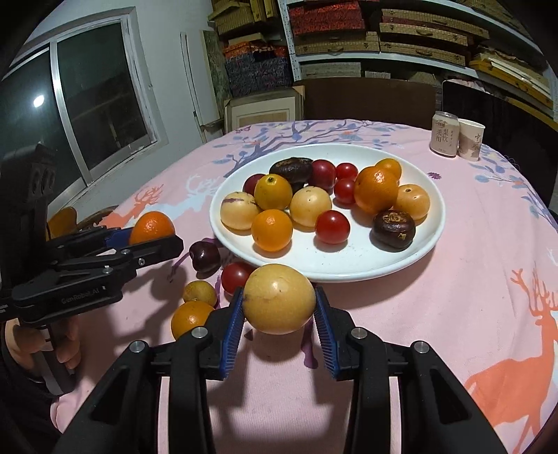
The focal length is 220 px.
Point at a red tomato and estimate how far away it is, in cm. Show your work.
Pixel: (332, 224)
Endpoints: (315, 227), (349, 227)
Size in the image = 349 − 315 = 34 px
Physical size ≈ 2.9 cm
Distance = focal length × physical size / size in the image = 220 × 2.9 / 34 = 18.8 cm
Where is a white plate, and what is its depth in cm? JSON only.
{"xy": [359, 261], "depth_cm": 17.1}
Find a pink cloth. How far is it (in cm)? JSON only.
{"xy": [279, 405], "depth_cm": 10.3}
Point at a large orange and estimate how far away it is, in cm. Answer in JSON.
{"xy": [375, 185], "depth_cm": 17.9}
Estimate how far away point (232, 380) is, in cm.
12.0
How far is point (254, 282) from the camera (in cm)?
10.8
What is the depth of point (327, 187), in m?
0.24
